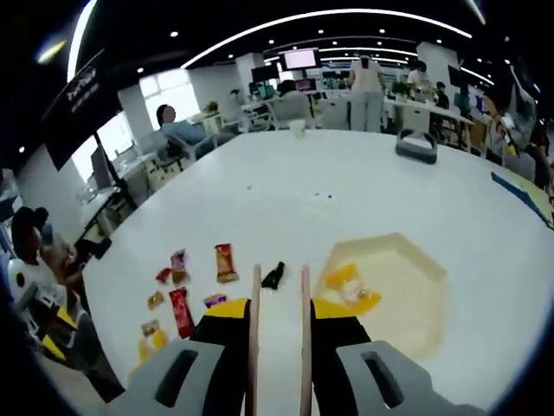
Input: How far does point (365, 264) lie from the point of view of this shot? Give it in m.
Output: about 0.260 m
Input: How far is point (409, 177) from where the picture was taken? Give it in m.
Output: about 0.424 m
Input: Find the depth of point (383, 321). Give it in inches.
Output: about 7.3 in
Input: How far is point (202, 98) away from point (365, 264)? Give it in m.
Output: about 5.740 m
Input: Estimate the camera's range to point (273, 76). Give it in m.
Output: about 2.904 m
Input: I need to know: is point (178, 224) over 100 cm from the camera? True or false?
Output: false
